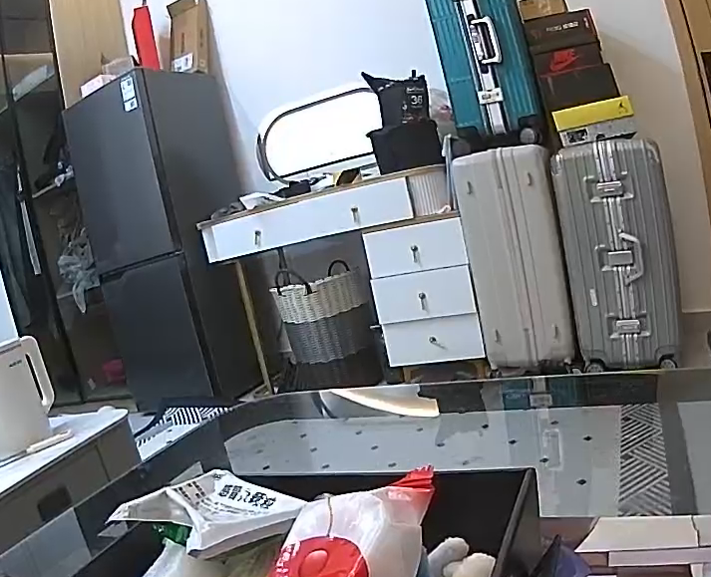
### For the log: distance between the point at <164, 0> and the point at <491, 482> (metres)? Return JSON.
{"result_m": 3.06}

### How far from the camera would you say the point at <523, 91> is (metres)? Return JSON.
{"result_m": 1.82}

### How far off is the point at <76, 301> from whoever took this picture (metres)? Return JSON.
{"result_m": 2.73}

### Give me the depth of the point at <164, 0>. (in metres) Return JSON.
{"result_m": 2.70}

